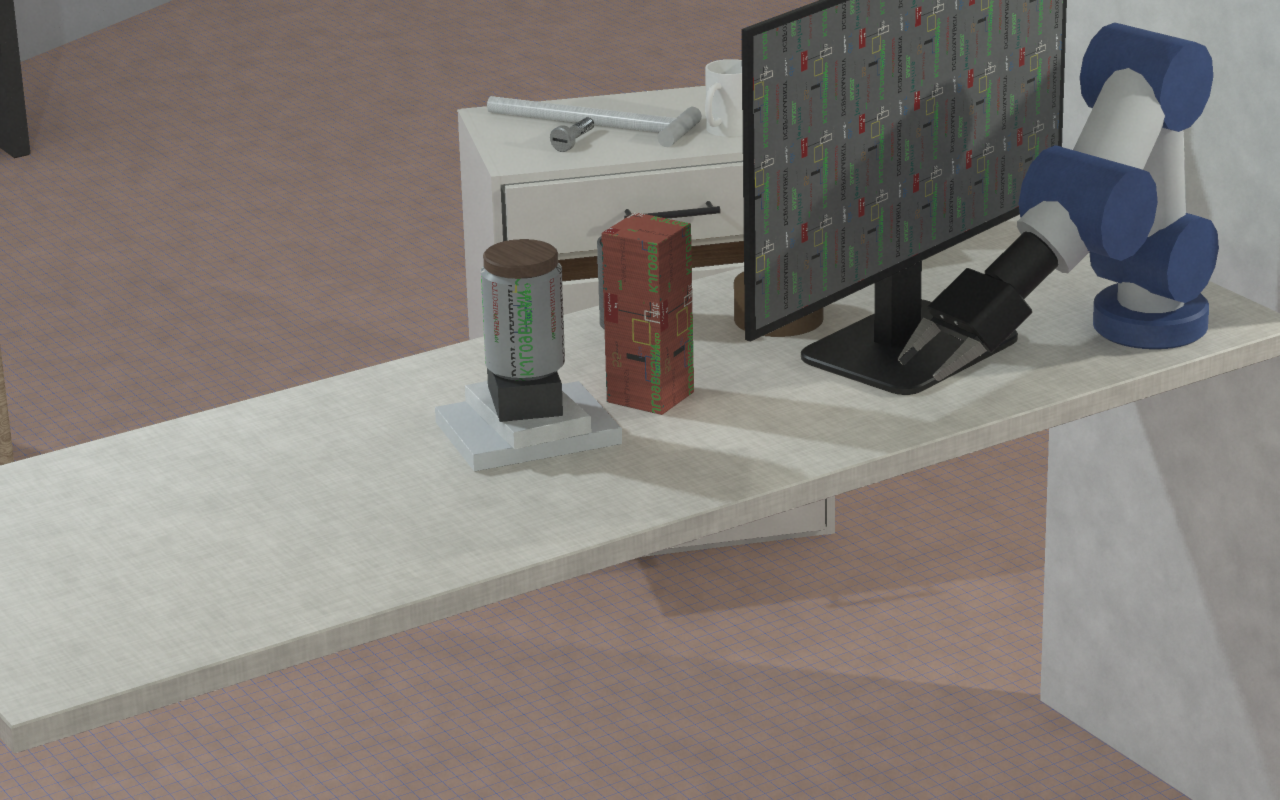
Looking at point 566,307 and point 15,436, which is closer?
point 566,307

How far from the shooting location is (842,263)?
11.417 ft

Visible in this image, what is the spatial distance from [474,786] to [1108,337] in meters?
1.161

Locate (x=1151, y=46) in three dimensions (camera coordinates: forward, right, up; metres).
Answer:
(3.473, 0.563, 0.389)

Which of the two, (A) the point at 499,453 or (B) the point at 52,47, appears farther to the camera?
(B) the point at 52,47

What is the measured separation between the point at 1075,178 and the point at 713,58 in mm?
3760

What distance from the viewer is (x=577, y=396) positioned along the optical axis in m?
3.483

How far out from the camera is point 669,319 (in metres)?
3.451

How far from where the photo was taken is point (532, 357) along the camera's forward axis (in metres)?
3.363

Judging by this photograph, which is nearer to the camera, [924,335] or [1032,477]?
[924,335]

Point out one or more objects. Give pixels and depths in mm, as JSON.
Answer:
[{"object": "monitor", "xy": [886, 160], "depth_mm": 3489}, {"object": "box", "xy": [648, 312], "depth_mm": 3438}]

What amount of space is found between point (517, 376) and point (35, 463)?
20.94 inches

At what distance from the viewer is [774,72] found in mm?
3301

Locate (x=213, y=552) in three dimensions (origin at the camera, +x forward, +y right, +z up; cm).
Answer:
(320.7, -43.4, -15.5)

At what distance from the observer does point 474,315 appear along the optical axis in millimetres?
4904

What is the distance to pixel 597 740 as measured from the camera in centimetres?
437.4

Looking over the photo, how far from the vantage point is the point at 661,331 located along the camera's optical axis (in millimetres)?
3441

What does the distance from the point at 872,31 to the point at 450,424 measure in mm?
624
